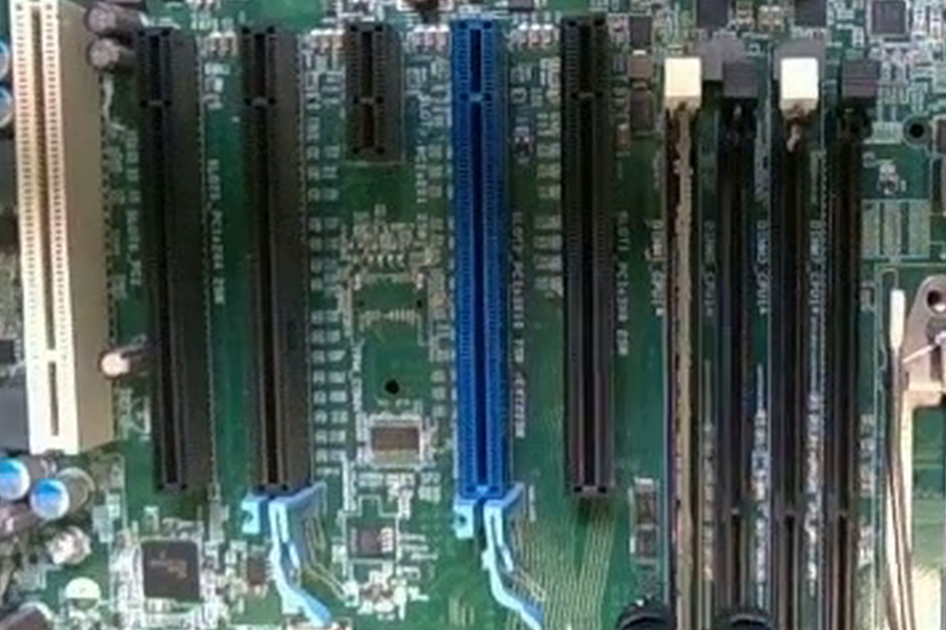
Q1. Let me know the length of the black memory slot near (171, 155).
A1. I'd guess 8.8 centimetres.

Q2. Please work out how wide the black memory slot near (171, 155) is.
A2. Close to 1.2 centimetres.

